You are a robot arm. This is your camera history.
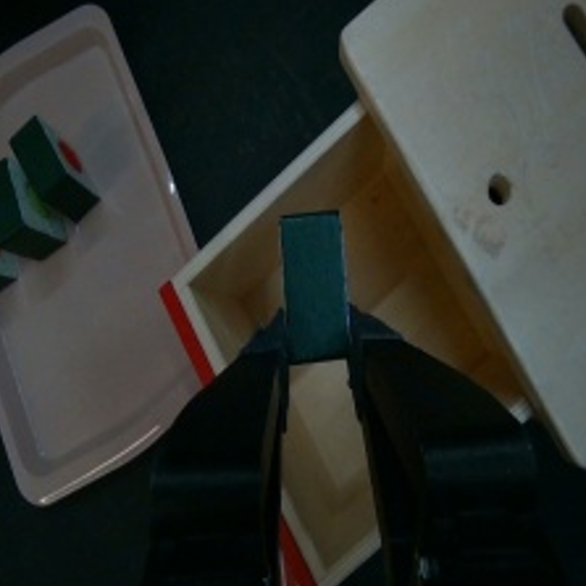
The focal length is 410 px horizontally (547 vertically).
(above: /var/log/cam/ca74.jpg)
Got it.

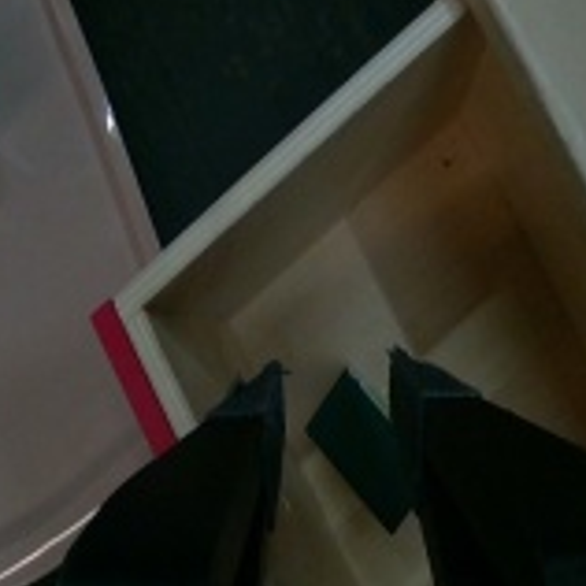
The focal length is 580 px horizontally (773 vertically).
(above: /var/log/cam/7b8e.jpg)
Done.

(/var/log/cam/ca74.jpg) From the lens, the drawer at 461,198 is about 147 millimeters away.
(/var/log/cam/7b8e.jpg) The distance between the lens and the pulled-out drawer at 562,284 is 201 millimeters.
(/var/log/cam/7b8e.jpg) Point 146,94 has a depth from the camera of 235 millimeters.
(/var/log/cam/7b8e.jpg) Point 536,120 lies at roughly 122 millimeters from the camera.
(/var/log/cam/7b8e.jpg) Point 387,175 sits 219 millimeters from the camera.
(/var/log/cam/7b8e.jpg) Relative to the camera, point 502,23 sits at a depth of 120 millimeters.
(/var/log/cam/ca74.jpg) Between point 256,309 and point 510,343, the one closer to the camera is point 510,343.
